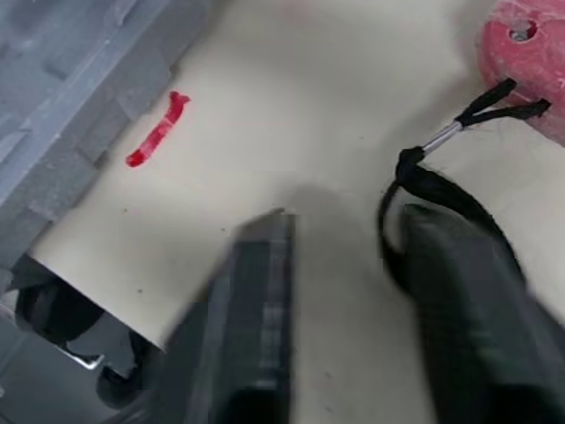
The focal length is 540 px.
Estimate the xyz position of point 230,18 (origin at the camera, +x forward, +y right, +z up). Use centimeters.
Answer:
(12.4, -1.2, 4.5)

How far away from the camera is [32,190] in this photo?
96mm

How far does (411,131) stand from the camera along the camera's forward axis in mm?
110

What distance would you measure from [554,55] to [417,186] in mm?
34

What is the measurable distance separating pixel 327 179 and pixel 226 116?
27 mm

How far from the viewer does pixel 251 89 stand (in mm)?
119

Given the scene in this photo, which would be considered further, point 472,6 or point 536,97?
point 472,6

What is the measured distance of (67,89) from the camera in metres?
0.10

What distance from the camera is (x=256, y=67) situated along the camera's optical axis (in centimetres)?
12.0

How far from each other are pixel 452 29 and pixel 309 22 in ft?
0.11

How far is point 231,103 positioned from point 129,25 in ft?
0.09

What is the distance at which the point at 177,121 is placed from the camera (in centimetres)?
11.8

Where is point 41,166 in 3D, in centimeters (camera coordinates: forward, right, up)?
(9.5, -4.2, 0.8)

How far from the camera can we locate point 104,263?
4.33 inches

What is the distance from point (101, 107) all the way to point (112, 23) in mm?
16

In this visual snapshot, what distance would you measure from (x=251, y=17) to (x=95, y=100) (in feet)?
0.15

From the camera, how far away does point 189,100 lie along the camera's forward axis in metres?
0.12

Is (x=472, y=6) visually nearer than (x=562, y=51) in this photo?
No

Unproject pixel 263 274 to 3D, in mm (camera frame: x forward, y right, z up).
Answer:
(73, -3, -8)

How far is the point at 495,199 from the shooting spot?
0.340ft
